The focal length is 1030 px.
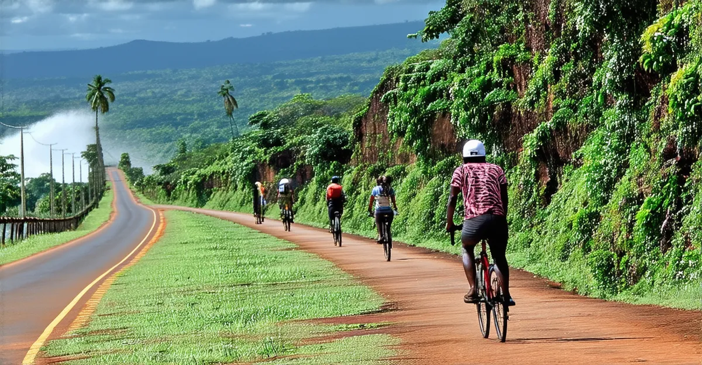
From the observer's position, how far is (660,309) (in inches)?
500

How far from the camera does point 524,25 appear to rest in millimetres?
23984

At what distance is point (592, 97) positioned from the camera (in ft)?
64.0

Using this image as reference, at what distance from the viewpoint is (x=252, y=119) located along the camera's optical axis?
72812mm

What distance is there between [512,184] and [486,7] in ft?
19.4

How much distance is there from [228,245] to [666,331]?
2127 cm

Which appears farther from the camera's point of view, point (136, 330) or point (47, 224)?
point (47, 224)

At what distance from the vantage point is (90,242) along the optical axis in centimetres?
4309

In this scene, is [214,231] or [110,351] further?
[214,231]

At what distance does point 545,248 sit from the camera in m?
19.3

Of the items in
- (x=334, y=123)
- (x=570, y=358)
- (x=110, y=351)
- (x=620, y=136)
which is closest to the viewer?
(x=570, y=358)

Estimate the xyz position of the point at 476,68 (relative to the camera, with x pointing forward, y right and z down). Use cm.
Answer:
(2741, 334, -304)

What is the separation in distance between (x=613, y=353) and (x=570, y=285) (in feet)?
22.2

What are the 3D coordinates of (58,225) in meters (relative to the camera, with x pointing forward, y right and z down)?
(65.12, -18.49, 2.72)

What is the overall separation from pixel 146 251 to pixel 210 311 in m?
18.7

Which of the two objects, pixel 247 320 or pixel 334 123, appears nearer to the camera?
pixel 247 320

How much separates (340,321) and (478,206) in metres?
3.28

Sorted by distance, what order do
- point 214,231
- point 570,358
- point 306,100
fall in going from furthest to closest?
point 306,100, point 214,231, point 570,358

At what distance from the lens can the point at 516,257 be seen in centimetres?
2080

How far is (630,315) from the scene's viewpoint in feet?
40.4

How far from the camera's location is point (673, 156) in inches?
589

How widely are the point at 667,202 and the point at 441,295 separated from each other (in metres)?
3.45

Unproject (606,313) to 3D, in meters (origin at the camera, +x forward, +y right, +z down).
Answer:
(12.62, 3.13, 1.60)
